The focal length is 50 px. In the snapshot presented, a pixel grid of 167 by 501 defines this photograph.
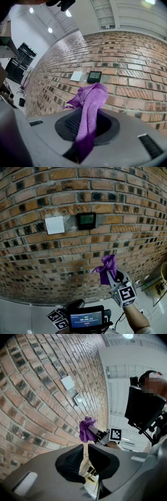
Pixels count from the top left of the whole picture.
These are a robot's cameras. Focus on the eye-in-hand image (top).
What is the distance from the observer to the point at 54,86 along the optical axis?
0.520 m

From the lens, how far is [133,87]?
199mm

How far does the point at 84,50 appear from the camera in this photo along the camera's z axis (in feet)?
1.808

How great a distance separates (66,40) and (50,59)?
107.4 centimetres

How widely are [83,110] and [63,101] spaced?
1.126 feet

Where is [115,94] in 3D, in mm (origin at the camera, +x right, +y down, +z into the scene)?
(174, 62, 233)

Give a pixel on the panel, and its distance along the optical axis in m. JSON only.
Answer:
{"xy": [94, 76], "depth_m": 0.324}

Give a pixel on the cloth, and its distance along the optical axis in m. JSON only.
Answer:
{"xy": [89, 108], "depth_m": 0.087}

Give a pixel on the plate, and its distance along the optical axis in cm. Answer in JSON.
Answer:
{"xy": [76, 76], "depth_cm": 41.1}

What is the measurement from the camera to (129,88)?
0.205m

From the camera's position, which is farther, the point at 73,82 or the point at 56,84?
the point at 56,84

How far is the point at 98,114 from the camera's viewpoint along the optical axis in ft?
0.269

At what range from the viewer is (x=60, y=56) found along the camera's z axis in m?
0.851

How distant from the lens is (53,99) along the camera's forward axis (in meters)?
0.442

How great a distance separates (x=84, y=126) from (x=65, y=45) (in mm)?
1562

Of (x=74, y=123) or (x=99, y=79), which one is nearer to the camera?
(x=74, y=123)

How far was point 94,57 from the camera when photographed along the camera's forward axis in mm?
420

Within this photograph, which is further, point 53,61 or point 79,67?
point 53,61

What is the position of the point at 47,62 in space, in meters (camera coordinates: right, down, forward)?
(-1.049, -0.590, 1.194)

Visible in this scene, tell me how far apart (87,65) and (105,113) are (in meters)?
0.404
